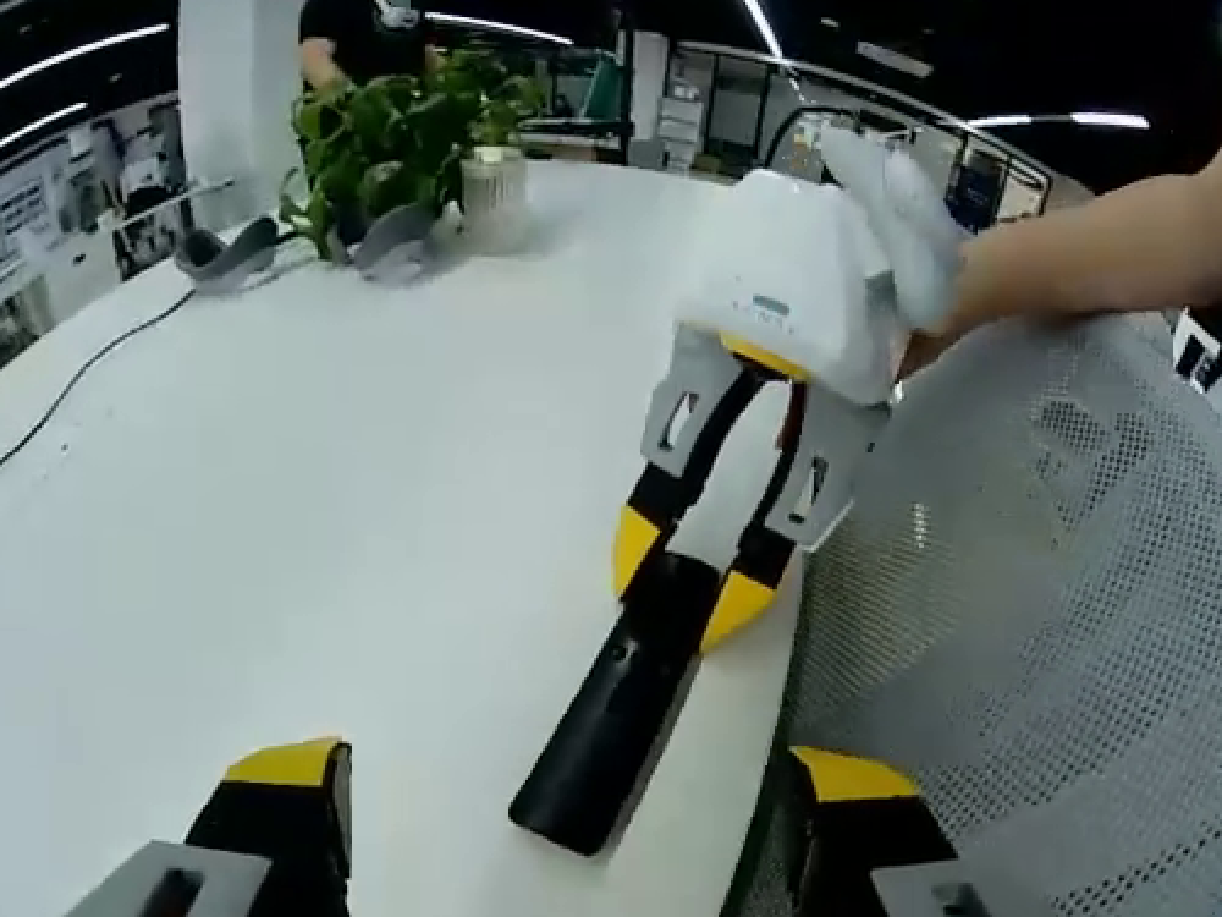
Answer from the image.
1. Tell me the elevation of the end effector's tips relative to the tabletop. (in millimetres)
86 millimetres
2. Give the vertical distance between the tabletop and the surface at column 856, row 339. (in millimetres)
163 millimetres
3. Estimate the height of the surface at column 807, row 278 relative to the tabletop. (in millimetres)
174 millimetres
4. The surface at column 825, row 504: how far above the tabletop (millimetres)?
86 millimetres
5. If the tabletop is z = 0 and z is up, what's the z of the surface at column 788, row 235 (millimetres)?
182 millimetres
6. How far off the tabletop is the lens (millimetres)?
210 millimetres
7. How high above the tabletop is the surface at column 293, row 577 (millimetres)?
0 millimetres
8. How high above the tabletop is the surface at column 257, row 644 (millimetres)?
0 millimetres
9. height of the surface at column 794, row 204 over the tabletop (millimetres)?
190 millimetres
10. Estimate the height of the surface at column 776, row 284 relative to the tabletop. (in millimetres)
170 millimetres
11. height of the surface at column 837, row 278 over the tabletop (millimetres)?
177 millimetres
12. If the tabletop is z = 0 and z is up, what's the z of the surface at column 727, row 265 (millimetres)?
170 millimetres
